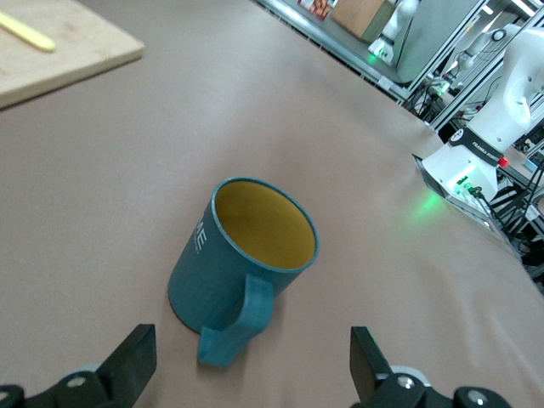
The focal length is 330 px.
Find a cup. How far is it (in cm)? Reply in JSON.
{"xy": [253, 241], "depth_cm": 26.2}
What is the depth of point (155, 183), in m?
0.322
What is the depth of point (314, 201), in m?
0.461
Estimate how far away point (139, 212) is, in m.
0.287
